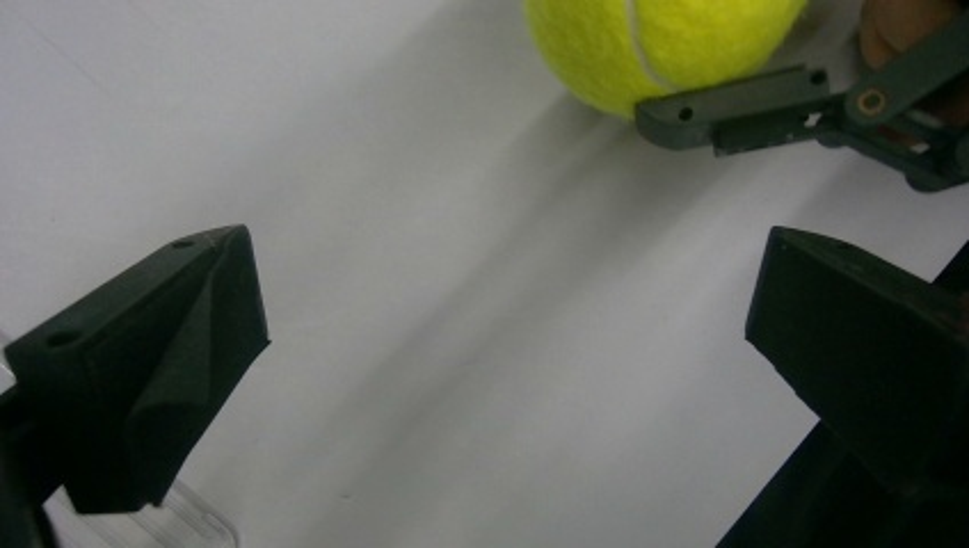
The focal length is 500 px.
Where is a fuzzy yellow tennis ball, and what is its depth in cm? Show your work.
Position in the image: (631, 51)
Edge pixels: (545, 58), (766, 58)
Size in the image = 766 - 545 = 221 px
True size ≈ 5.1 cm
Depth = focal length × true size / size in the image = 500 × 5.1 / 221 = 11.5 cm
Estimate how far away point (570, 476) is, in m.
0.18
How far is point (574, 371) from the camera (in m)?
0.18
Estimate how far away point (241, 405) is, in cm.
17.0
